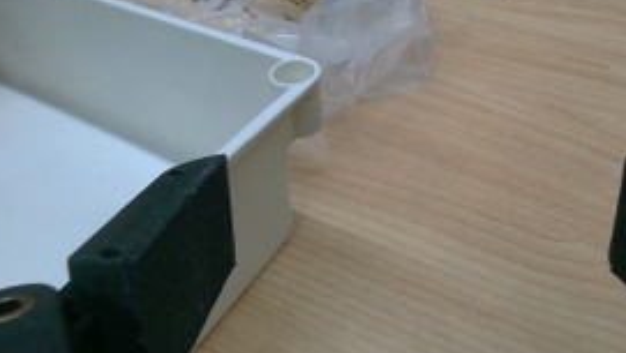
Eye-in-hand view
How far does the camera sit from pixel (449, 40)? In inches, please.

13.4

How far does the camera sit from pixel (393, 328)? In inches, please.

7.8

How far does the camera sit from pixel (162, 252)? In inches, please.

2.9

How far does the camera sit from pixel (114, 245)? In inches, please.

2.8

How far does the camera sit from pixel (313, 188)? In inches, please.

10.0

